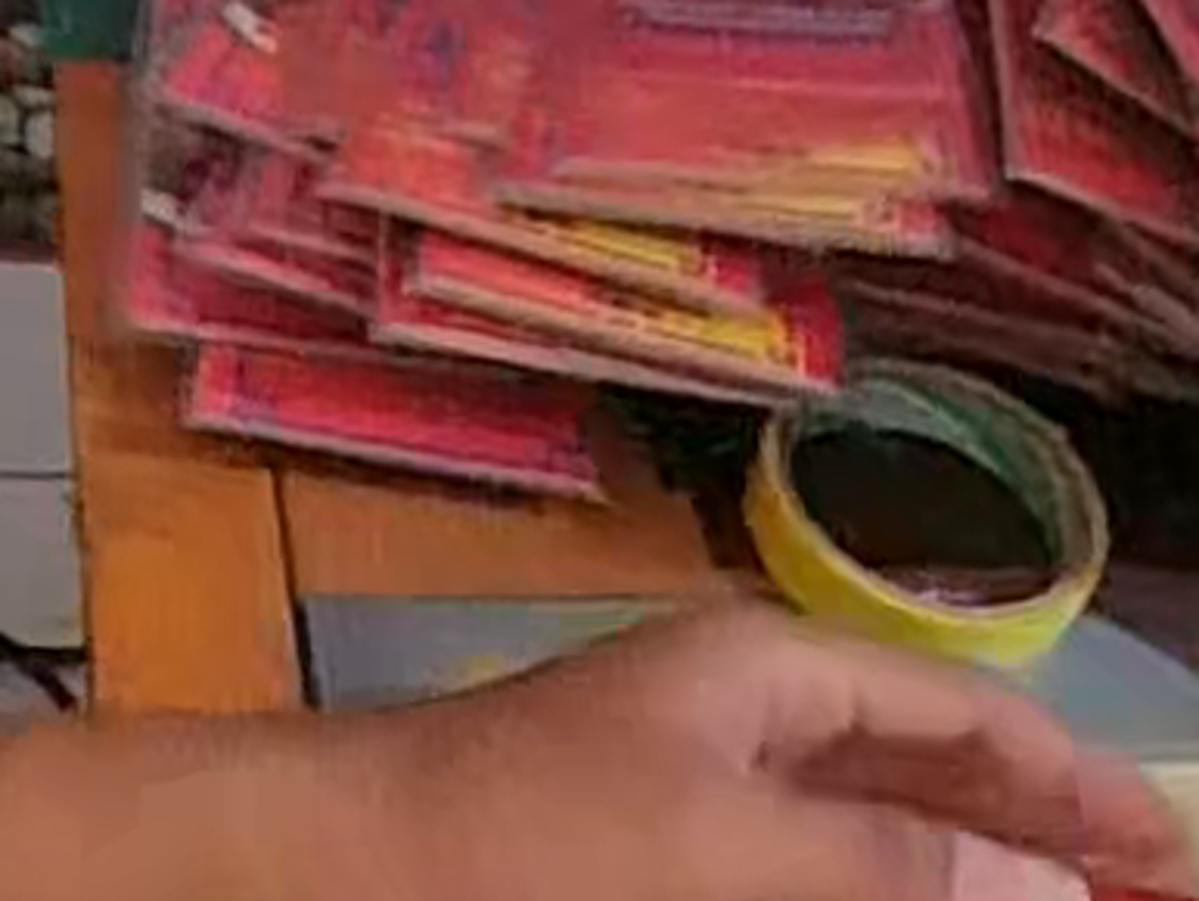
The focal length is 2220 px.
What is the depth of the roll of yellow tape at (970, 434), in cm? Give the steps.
Endpoints: (752, 457), (1106, 566)
Real size ≈ 9.7 cm
Size in the image = √((1106 - 752)² + (566 - 457)²) = 370 px
Distance from the camera = focal length × real size / size in the image = 2220 × 9.7 / 370 = 58.2 cm
